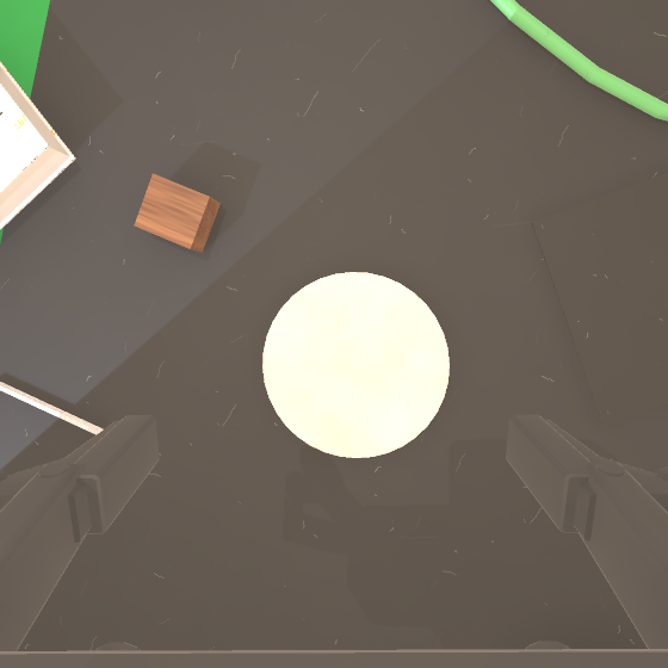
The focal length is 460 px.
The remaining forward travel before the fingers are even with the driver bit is 117 millimeters.
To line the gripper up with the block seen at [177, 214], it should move 72 millimeters left and 57 millimeters up.
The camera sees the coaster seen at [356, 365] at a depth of 217 millimeters.
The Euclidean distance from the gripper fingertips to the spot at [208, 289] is 137 millimeters.
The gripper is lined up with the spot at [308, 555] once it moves 12 millimeters left and 108 millimeters down.
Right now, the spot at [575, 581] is 176 millimeters from the gripper tips.
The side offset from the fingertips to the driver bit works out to 145 millimeters left.
